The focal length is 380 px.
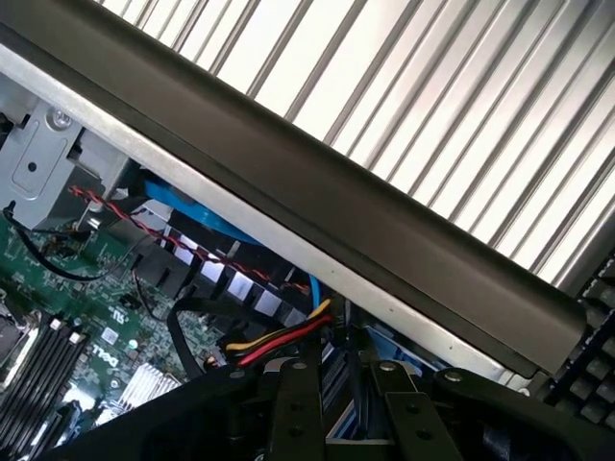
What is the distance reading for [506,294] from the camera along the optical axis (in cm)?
14.9

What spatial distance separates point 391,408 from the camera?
0.09 m

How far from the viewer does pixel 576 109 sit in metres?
0.31

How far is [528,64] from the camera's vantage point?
0.32 metres

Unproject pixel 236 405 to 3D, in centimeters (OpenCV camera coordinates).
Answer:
(-1.8, 4.4, 9.6)

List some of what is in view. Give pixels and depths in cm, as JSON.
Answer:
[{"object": "motherboard", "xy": [90, 317], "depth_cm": 33.4}]

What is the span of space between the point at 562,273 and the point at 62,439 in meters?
0.46

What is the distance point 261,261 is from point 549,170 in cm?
25.7

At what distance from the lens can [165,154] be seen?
160mm

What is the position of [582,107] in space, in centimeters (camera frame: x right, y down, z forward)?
(22.9, -10.6, 31.0)

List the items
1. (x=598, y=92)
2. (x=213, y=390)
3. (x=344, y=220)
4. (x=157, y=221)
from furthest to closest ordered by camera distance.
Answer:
(x=598, y=92) → (x=157, y=221) → (x=344, y=220) → (x=213, y=390)

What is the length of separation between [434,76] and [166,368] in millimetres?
345

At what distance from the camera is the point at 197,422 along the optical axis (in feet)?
0.29

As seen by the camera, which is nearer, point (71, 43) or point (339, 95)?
point (71, 43)

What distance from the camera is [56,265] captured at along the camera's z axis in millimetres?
334

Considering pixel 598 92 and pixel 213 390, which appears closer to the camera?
pixel 213 390

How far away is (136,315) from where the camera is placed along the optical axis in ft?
1.08

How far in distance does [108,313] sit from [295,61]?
0.28 m
